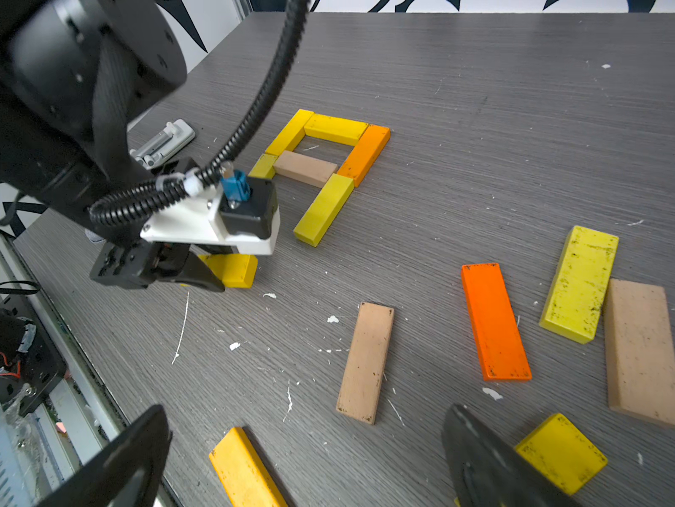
[request] Depth reading at the yellow stub @ (263, 166)? Roughly is fine.
[reply] 39 cm
[request] From where this photo was taken, how far away is the wide tan plank @ (641, 351)? Roughly is fine.
[reply] 21 cm
[request] How much more remote from the camera is the spot at pixel (409, 249) than the spot at pixel (198, 222)? Roughly is fine.
[reply] 11 cm
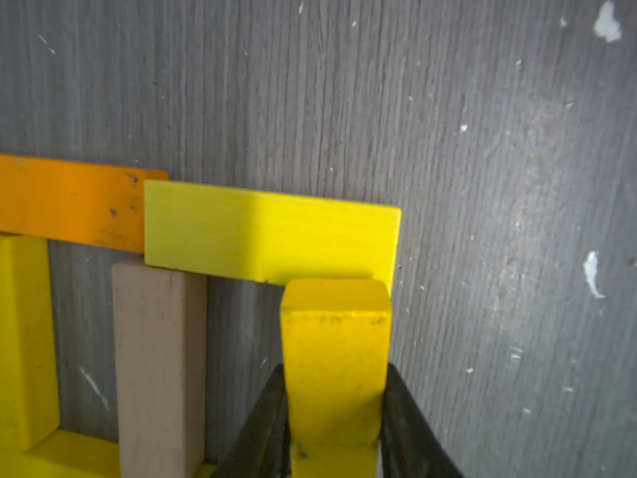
[request] Depth reading at the yellow block @ (335, 360)? Roughly is fine.
[reply] 8 cm
[request] From where this photo was taken, how far away is the spot at pixel (241, 104)? Roughly is fine.
[reply] 10 cm
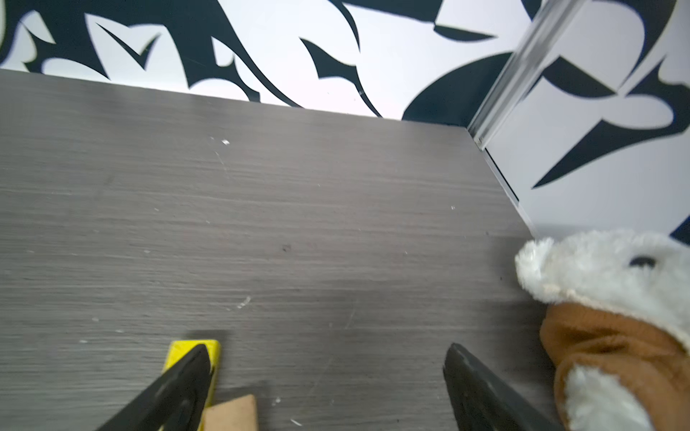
[request] Depth reading at the spot at pixel (493, 179)? Roughly is fine.
[reply] 37 cm
[request] From where this photo was taken, how far away is the white teddy bear @ (605, 283)? Roughly is fine.
[reply] 19 cm
